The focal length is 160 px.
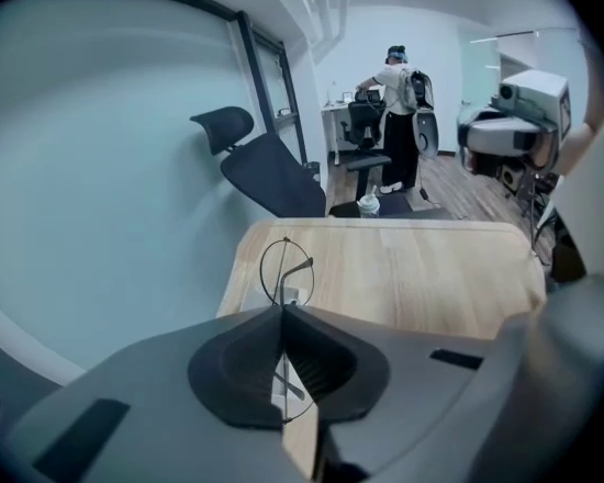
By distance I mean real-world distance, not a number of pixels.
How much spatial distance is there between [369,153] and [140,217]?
2.612m

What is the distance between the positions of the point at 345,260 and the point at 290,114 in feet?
5.610

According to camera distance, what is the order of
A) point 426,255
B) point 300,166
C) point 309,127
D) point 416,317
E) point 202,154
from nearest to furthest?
point 416,317 → point 426,255 → point 202,154 → point 300,166 → point 309,127

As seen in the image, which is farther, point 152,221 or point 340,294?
point 152,221

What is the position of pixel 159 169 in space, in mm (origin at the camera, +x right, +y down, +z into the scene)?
(-467, -235, 400)

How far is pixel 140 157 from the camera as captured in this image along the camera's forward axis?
0.323 meters

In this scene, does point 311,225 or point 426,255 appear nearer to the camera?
point 426,255

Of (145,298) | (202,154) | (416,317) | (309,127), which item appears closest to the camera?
(416,317)

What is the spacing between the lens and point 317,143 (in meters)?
1.748

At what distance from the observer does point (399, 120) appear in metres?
1.248

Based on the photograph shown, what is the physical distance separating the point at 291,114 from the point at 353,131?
914 mm

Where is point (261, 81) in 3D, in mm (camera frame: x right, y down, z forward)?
(-227, -1008, 754)

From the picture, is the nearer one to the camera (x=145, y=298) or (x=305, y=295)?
(x=305, y=295)

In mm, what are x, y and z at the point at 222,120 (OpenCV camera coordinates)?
(-280, -440, 465)

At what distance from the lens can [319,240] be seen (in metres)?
0.364

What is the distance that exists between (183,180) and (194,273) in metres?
0.382

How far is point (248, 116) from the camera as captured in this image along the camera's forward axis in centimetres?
58.8

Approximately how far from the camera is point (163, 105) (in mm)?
341

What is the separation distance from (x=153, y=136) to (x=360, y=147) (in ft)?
7.869

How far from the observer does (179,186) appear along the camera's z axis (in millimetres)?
490

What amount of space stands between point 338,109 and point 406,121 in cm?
95.0

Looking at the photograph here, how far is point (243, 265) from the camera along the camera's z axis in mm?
344

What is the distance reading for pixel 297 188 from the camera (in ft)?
2.317
